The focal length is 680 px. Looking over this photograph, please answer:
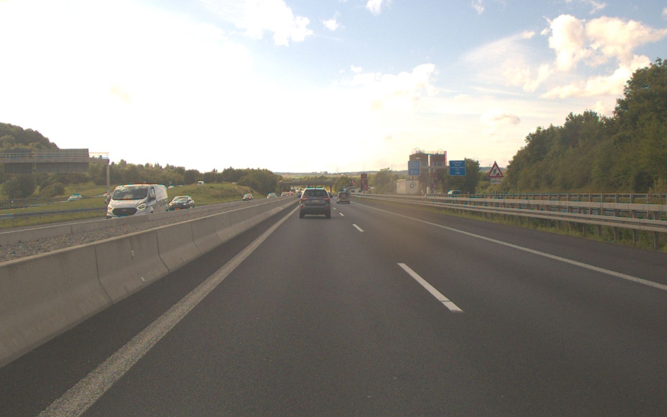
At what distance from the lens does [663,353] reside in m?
6.58

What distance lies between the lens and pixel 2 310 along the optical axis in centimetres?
618

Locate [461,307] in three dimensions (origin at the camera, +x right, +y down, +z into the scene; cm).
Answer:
(170, 126, 908)

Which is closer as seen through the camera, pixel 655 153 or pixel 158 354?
pixel 158 354

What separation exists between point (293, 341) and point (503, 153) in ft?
135

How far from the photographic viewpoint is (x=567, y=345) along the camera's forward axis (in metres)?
6.77

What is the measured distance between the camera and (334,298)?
991 centimetres

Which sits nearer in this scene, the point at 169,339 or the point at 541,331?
the point at 169,339

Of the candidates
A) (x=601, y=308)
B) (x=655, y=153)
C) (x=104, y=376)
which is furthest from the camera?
(x=655, y=153)

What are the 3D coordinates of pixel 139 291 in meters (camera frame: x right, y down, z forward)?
(-2.93, 1.20, 10.24)

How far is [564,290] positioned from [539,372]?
5186 millimetres

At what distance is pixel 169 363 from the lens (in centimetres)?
610

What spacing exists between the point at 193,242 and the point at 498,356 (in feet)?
34.9

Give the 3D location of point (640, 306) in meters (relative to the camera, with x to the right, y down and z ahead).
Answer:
(4.13, 1.26, 9.17)

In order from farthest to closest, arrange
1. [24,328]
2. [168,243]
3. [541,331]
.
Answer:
1. [168,243]
2. [541,331]
3. [24,328]

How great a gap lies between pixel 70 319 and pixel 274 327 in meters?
2.26

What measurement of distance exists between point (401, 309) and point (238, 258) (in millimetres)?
7292

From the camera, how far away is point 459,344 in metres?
6.93

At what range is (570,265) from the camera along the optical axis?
1405cm

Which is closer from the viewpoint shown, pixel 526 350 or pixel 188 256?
pixel 526 350

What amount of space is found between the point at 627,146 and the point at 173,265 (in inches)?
2612

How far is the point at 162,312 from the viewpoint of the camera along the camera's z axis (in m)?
8.59

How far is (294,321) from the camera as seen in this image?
809 cm
